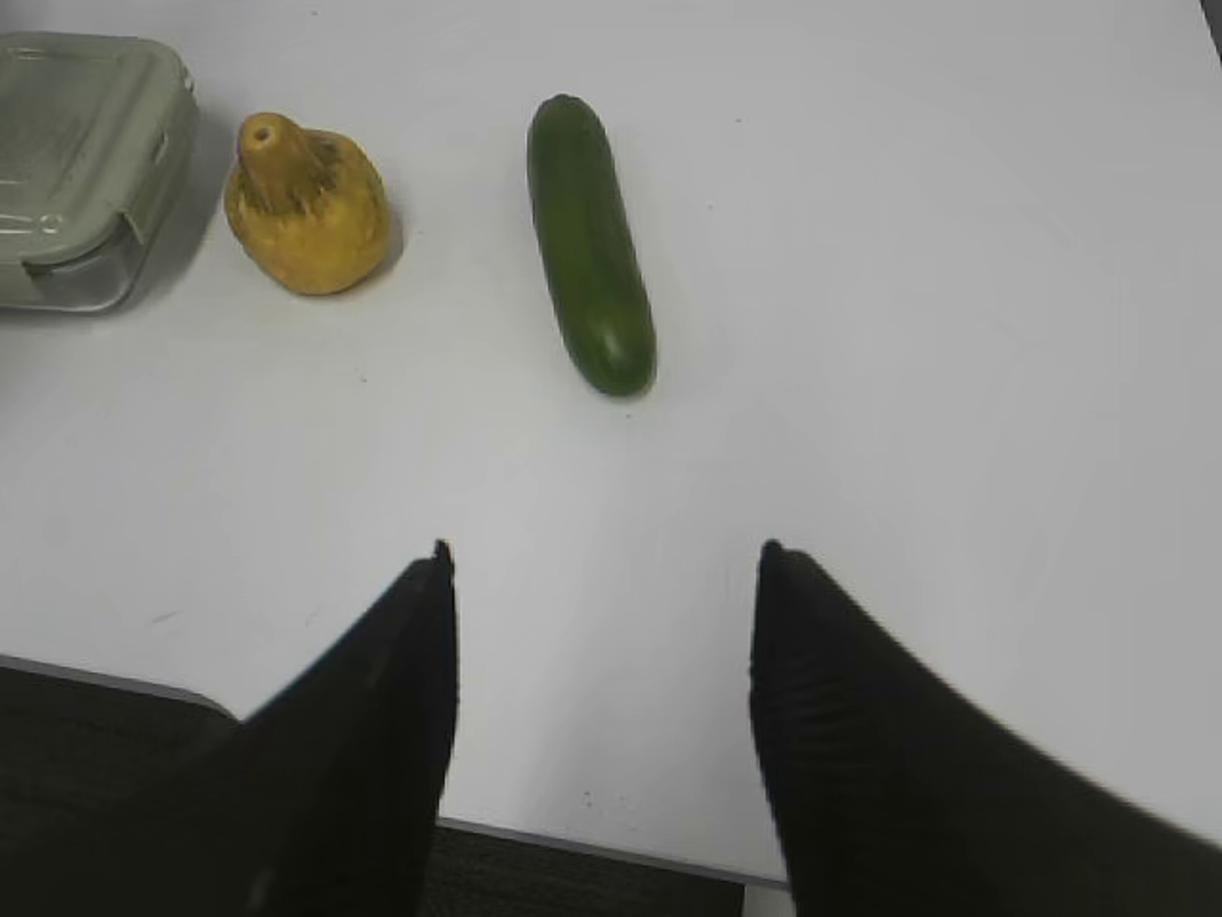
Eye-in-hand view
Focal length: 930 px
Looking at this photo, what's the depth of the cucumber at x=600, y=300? Relative to the camera, the cucumber at x=600, y=300 sits at a depth of 38.7 centimeters.
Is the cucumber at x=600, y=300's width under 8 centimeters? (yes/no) Yes
